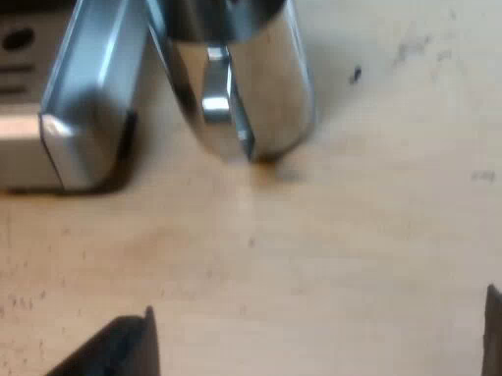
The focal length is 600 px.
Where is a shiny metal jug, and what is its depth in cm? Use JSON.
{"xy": [227, 39], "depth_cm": 27.9}
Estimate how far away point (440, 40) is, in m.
0.385
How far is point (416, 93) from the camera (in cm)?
36.5
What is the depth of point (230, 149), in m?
0.316
